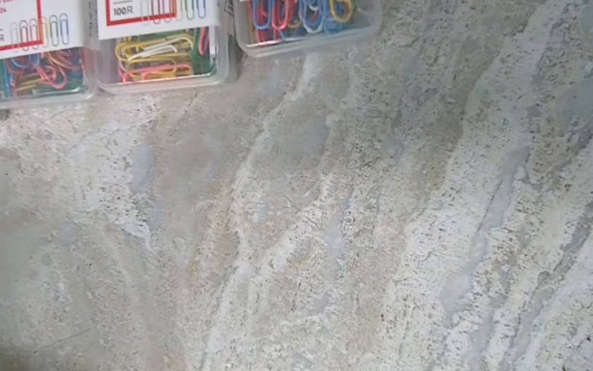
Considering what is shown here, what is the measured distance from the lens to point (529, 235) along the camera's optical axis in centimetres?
18.0

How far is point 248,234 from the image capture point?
198 millimetres

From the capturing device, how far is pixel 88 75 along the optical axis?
7.37 inches

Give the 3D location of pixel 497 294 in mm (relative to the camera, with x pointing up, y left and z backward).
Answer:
(-38, -74, -182)

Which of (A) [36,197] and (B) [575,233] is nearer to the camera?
(B) [575,233]

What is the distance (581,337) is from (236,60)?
16.1 centimetres

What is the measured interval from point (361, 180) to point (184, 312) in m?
0.090

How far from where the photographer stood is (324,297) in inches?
7.58

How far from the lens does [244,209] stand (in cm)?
19.8

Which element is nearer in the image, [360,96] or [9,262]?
[360,96]

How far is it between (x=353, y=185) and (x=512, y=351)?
81 millimetres

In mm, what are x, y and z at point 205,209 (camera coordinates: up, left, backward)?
(-9, 38, -201)

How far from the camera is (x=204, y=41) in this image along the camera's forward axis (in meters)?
0.176

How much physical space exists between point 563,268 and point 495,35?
3.23 inches

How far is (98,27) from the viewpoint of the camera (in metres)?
0.187

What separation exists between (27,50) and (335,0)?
0.120 meters

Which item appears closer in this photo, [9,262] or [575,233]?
[575,233]

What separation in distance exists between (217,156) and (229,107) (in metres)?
0.019

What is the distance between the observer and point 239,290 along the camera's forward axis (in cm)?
19.9

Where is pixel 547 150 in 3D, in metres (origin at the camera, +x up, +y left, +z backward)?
(0.012, -0.090, -0.179)

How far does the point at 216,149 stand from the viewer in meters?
0.200
